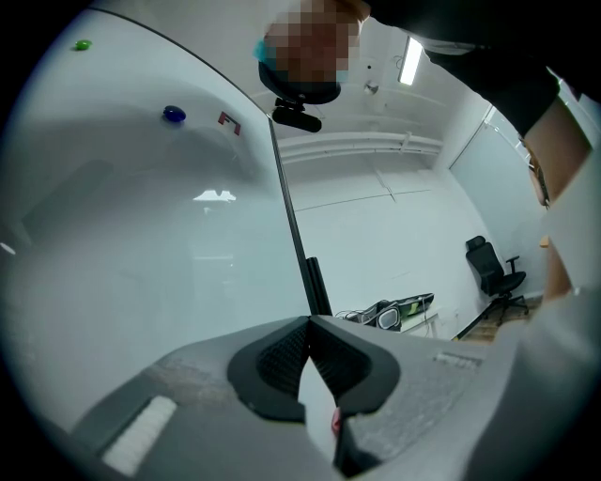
distance from camera to pixel <295, 157>?
A: 1.62 meters
B: 2.90 meters
C: 0.91 meters
A: 1.62 meters
In this picture, how far from the camera is pixel <354, 248>?
A: 1.54 meters
B: 0.76 meters
A: 1.54 meters
Estimate the distance between the camera and pixel <181, 171>.
A: 0.10 meters
B: 0.06 meters
C: 0.17 meters
D: 0.04 meters
A: 0.10 meters
